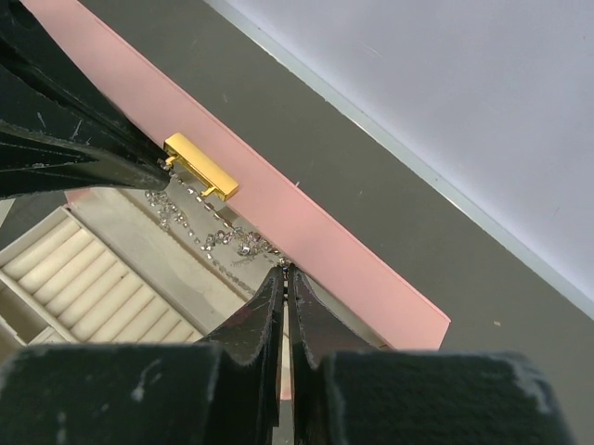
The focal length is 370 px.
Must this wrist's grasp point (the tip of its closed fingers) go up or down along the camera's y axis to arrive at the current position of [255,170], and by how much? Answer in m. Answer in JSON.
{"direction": "up", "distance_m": 0.043}

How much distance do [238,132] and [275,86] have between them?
0.084 meters

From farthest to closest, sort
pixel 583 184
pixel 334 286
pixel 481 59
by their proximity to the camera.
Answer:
pixel 583 184, pixel 481 59, pixel 334 286

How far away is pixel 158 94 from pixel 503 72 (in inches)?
13.07

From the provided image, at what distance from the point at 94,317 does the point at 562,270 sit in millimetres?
529

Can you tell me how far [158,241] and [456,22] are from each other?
1.082 ft

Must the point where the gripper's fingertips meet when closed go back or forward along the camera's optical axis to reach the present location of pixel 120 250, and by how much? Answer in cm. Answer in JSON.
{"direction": "forward", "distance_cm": 13.4}

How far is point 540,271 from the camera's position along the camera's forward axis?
45.7 cm

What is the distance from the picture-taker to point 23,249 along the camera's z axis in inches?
10.74

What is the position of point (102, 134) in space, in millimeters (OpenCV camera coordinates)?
(-69, -32, 128)

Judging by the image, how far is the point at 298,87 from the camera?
0.464 m

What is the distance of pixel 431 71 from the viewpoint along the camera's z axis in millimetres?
388

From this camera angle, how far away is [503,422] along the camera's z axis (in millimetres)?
30

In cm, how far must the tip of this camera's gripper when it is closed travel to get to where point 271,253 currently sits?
1.2

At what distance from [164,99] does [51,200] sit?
0.936 ft

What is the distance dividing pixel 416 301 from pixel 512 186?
1.171ft

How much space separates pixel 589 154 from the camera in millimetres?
345

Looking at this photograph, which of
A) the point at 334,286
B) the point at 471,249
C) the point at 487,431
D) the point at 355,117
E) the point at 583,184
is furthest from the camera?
the point at 355,117

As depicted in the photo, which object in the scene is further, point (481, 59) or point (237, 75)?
point (237, 75)

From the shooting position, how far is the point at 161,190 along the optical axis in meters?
0.175

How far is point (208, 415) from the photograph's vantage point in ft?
0.098

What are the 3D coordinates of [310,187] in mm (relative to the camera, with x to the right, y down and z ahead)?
(16, -44, 423)

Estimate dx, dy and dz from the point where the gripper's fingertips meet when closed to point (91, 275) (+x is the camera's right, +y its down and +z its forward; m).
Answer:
(-0.157, 0.019, 0.133)

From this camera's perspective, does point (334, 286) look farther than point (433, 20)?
No

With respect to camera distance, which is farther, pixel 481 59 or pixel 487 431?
pixel 481 59

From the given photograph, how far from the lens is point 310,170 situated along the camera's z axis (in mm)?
430

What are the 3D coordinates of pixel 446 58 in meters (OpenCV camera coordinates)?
(0.152, -0.170, 0.366)
